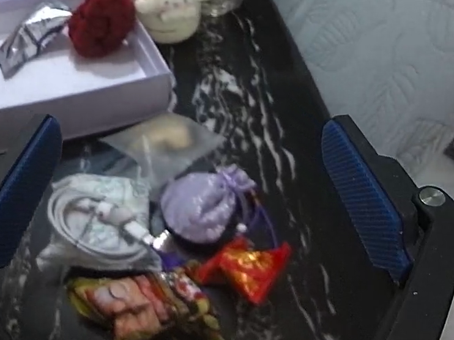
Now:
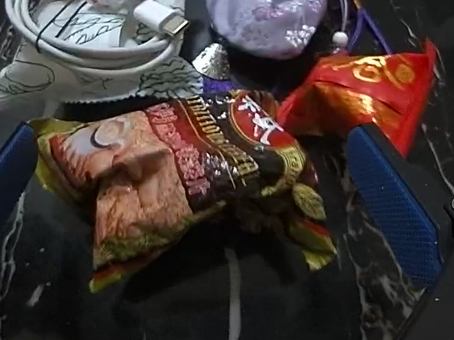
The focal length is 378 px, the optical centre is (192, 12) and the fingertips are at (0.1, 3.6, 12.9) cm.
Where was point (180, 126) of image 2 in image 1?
[153, 289]
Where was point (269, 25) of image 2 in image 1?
[198, 227]
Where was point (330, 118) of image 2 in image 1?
[226, 279]
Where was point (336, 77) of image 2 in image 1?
[229, 263]
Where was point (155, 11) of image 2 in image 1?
[137, 230]
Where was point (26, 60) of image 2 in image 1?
[64, 248]
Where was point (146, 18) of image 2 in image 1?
[132, 233]
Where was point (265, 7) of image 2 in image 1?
[196, 216]
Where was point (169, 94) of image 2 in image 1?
[143, 267]
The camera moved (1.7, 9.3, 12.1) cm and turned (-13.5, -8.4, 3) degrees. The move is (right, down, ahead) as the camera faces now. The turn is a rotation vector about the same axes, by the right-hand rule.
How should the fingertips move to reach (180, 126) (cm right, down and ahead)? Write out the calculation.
In image 1: (153, 289)
Lens distortion: too large to triangulate
Estimated depth ≈ 10.5 cm
Right of the camera = (x - centre x) × depth / focal length = (180 - 192) × 10.5 / 378 = -0.3 cm
Down from the camera = (y - centre y) × depth / focal length = (126 - 12) × 10.5 / 378 = 3.2 cm
Offset = (right, down, depth) - fingertips = (-0.3, 3.2, 10.5) - (0.1, 3.6, 12.9) = (-0.4, -0.4, -2.4) cm
Is that point where the fingertips would close? yes
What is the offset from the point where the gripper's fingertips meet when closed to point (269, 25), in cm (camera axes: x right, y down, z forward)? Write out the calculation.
In image 1: (198, 227)
Lens distortion: too large to triangulate
Estimated depth ≈ 16.1 cm
Right of the camera = (x - centre x) × depth / focal length = (269 - 192) × 16.1 / 378 = 3.3 cm
Down from the camera = (y - centre y) × depth / focal length = (25 - 12) × 16.1 / 378 = 0.6 cm
Offset = (right, down, depth) - fingertips = (3.3, 0.6, 16.1) - (0.1, 3.6, 12.9) = (3.2, -3.0, 3.2) cm
Is that point where the fingertips would close? no
